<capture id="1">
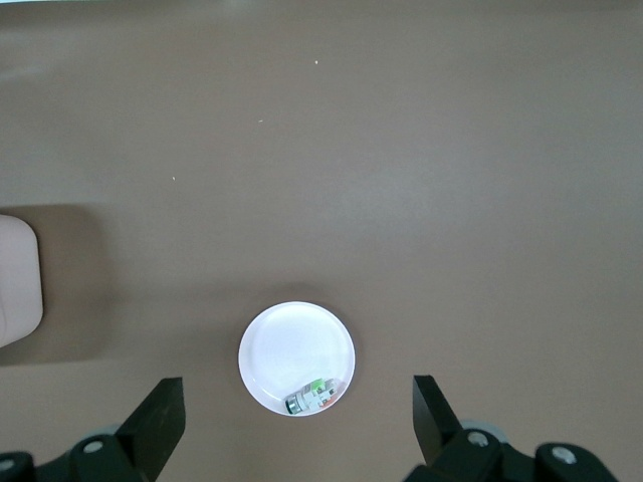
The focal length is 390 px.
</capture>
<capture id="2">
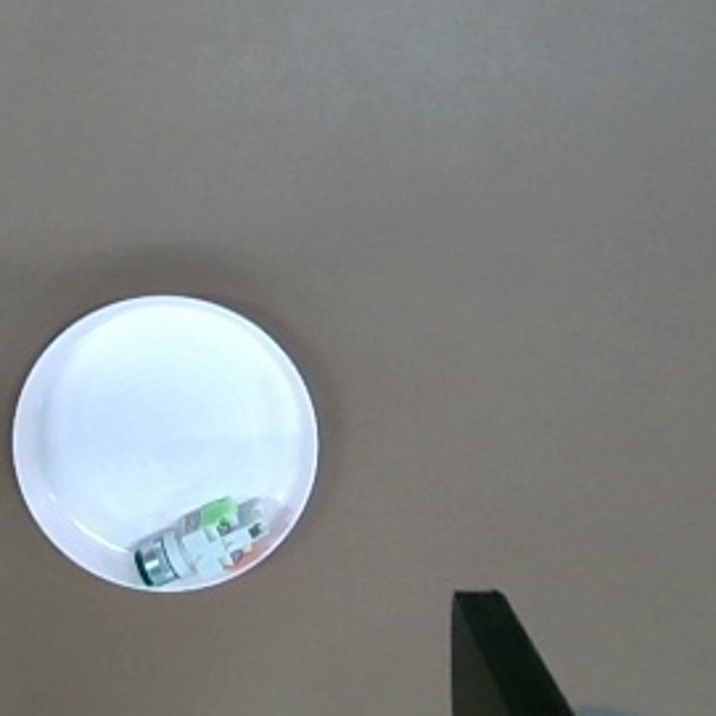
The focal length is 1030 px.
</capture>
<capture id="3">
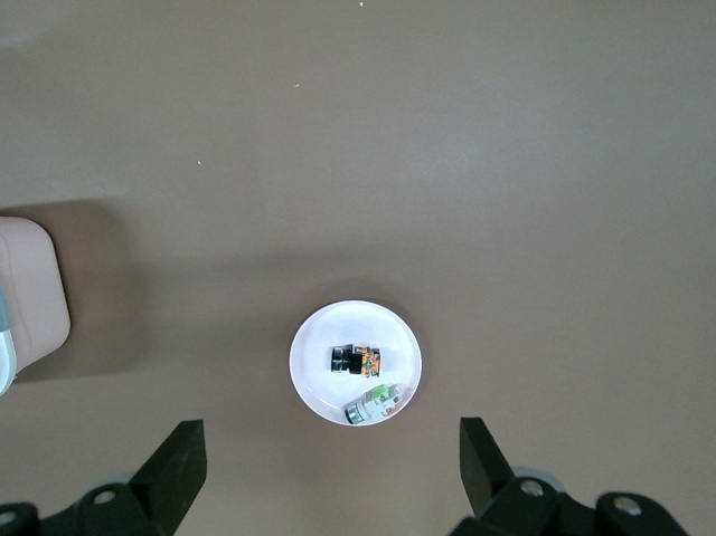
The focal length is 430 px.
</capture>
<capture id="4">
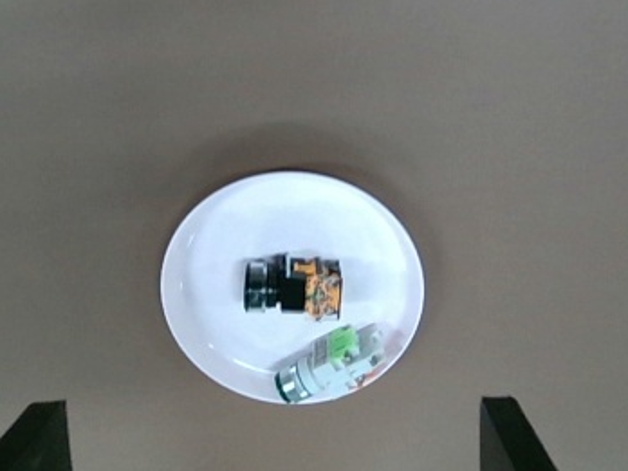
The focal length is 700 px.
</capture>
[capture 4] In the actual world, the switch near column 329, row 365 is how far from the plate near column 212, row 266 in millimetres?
Roughly 108 mm in a straight line.

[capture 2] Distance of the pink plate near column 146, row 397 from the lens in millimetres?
627 mm.

